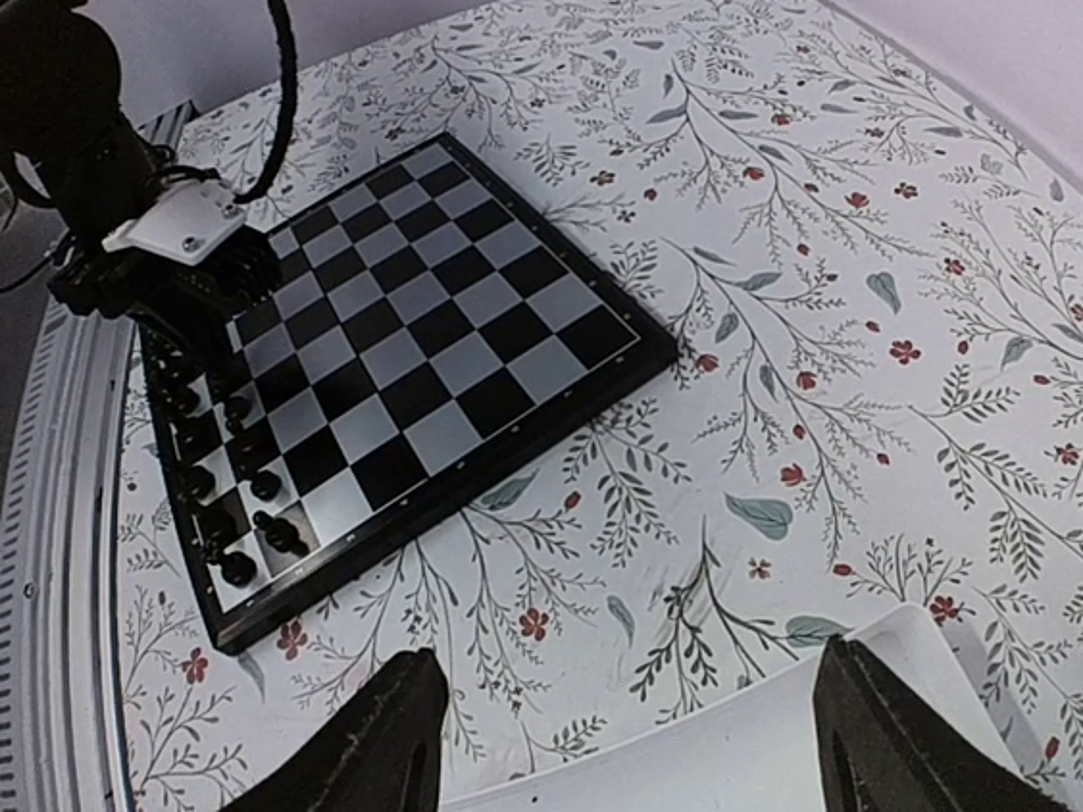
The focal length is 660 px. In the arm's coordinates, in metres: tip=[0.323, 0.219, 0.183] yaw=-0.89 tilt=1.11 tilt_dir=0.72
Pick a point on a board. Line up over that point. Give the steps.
Board: pixel (437, 339)
Going straight down, the gripper lands at: (662, 743)
Gap right in the picture ≈ -0.113 m
Gap up in the picture ≈ 0.205 m
Picture right, in the arm's axes = (cos(yaw), sin(yaw)) = (cos(-0.89), sin(-0.89)) = (0.629, -0.777)
Picture up, in the arm's axes = (-sin(yaw), cos(yaw)) = (0.777, 0.629)
Move = gap right × picture right + gap up × picture up = -0.113 × (0.629, -0.777) + 0.205 × (0.777, 0.629) = (0.088, 0.217) m
New position = tip + move = (0.323, 0.219) + (0.088, 0.217) = (0.411, 0.436) m
Distance to move = √(0.088² + 0.217²) = 0.234 m
Already lined up (within 0.02 m)? 0.234 ≥ 0.02, so no
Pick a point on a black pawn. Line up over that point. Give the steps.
Black pawn: pixel (279, 532)
Going straight down, the gripper lands at: (662, 743)
Gap right in the picture ≈ -0.180 m
Gap up in the picture ≈ 0.089 m
Picture right, in the arm's axes = (cos(yaw), sin(yaw)) = (cos(-0.89), sin(-0.89)) = (0.629, -0.777)
Picture up, in the arm's axes = (-sin(yaw), cos(yaw)) = (0.777, 0.629)
Move = gap right × picture right + gap up × picture up = -0.180 × (0.629, -0.777) + 0.089 × (0.777, 0.629) = (-0.044, 0.196) m
New position = tip + move = (0.323, 0.219) + (-0.044, 0.196) = (0.279, 0.415) m
Distance to move = √((-0.044)² + 0.196²) = 0.201 m
Already lined up (within 0.02 m)? 0.201 ≥ 0.02, so no
